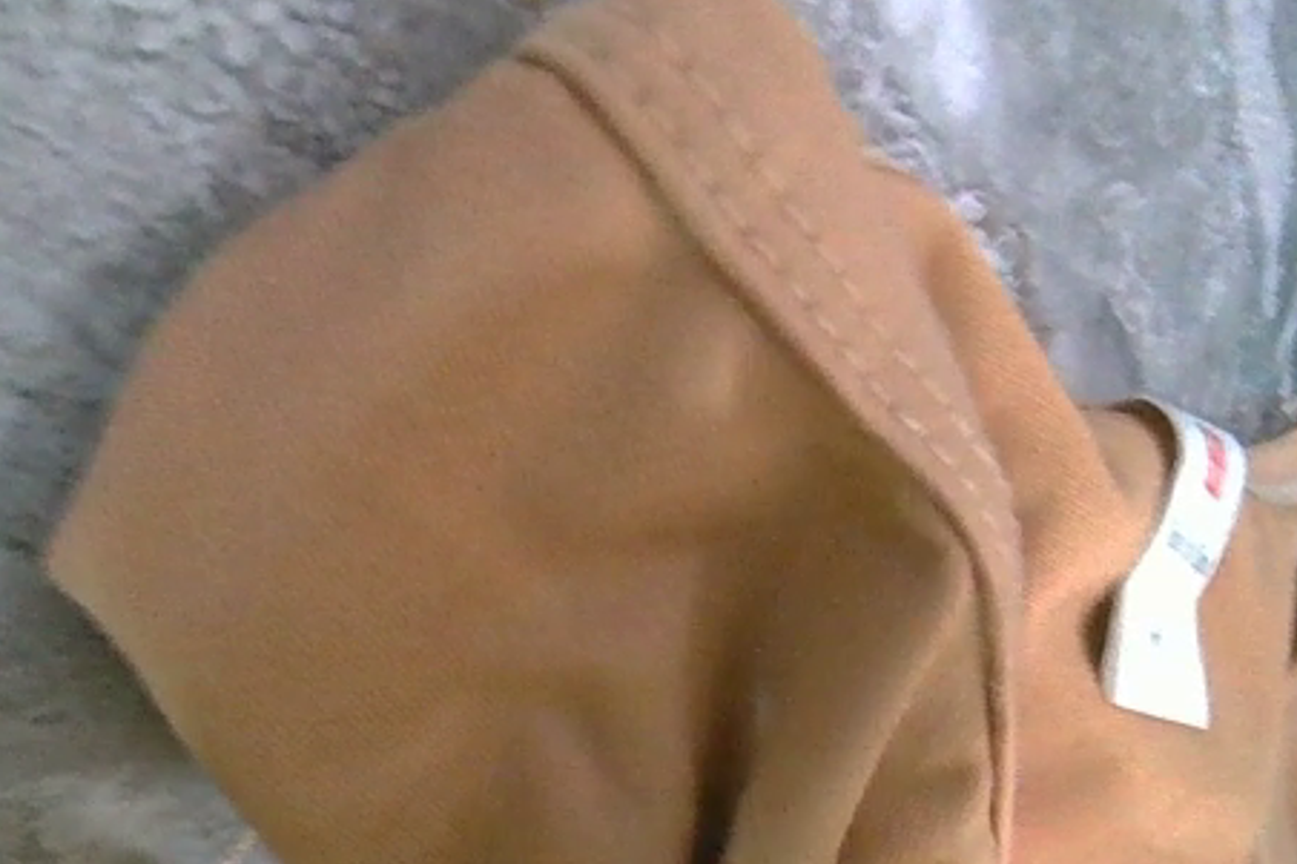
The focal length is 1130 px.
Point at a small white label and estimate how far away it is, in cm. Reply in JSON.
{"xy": [1157, 655], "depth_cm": 11.9}
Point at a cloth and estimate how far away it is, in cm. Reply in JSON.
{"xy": [601, 520], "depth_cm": 8.1}
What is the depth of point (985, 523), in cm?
8.3
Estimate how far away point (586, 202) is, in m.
0.076
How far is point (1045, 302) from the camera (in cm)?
12.8
